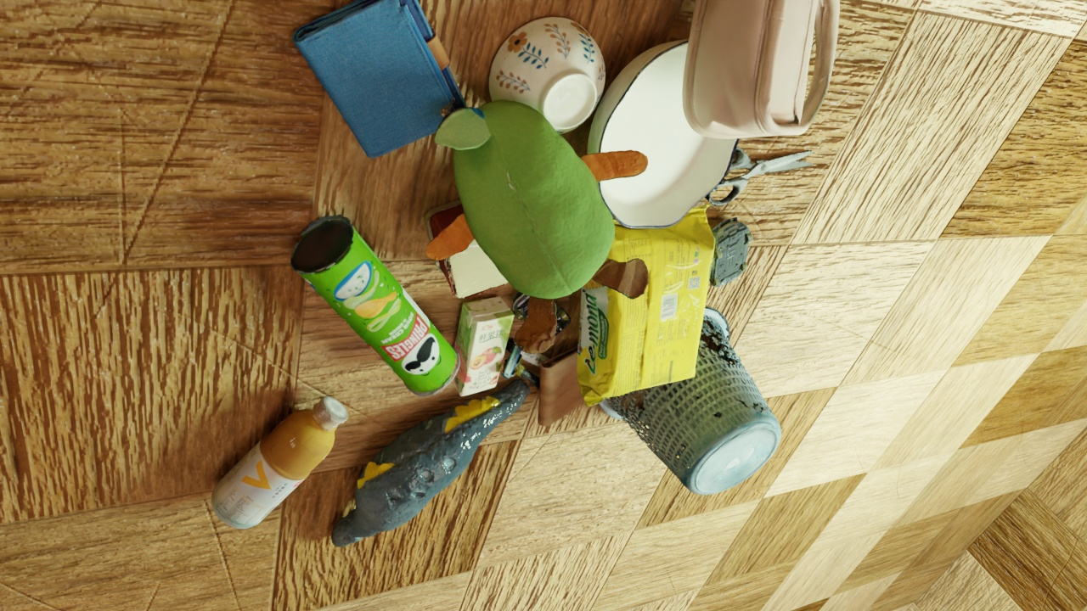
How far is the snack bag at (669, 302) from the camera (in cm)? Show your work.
Edge pixels: (705, 209), (587, 404)
Actual size ≈ 27.4 cm
Size in pixels = √((705 − 587)² + (404 − 209)²) = 228 px
Focal length ≈ 780 px
Depth = focal length × actual size / size in pixels = 780 × 27.4 / 228 = 93.7 cm
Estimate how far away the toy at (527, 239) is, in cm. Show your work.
Edge pixels: (530, 106), (531, 353)
Actual size ≈ 23.1 cm
Size in pixels = √((531 − 530)² + (353 − 106)²) = 247 px
Depth = focal length × actual size / size in pixels = 780 × 23.1 / 247 = 72.9 cm
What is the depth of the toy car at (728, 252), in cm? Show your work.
Edge pixels: (731, 218), (729, 283)
Actual size ≈ 8.5 cm
Size in pixels = √((731 − 729)² + (283 − 218)²) = 65 px
Depth = focal length × actual size / size in pixels = 780 × 8.5 / 65 = 102.0 cm
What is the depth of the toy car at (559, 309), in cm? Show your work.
Edge pixels: (512, 301), (570, 322)
Actual size ≈ 7.4 cm
Size in pixels = √((570 − 512)² + (322 − 301)²) = 62 px
Depth = focal length × actual size / size in pixels = 780 × 7.4 / 62 = 93.1 cm
